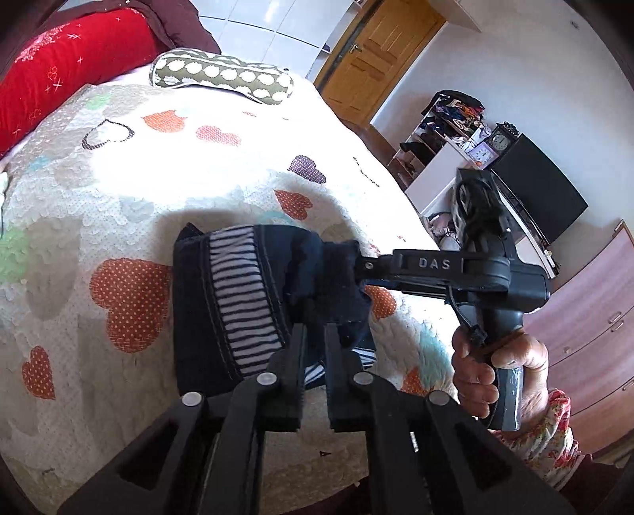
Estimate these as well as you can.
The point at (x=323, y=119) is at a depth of 657 millimeters.
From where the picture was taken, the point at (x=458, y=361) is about 151 millimeters away.
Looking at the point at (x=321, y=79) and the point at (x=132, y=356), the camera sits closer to the point at (x=132, y=356).
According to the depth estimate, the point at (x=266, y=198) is 322 millimeters from the camera.
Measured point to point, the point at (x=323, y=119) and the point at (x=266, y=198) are 501 millimeters apart.
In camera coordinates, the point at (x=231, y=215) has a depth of 275 millimeters.
